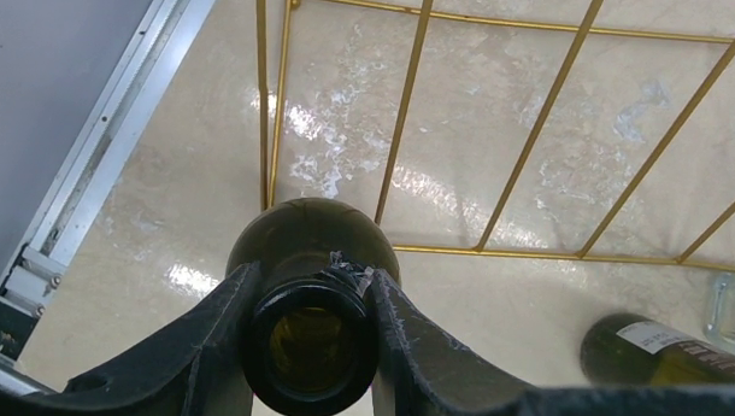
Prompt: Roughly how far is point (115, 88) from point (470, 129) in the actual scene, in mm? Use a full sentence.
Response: Measured point to point, point (115, 88) and point (470, 129) are 298 mm apart.

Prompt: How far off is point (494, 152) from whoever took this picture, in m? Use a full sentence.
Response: Point (494, 152) lies at roughly 0.430 m from the camera.

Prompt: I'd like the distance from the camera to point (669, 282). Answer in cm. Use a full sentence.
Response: Point (669, 282) sits 45.0 cm from the camera.

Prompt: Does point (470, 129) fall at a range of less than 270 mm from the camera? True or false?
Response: false

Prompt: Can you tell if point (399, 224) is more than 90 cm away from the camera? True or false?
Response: false

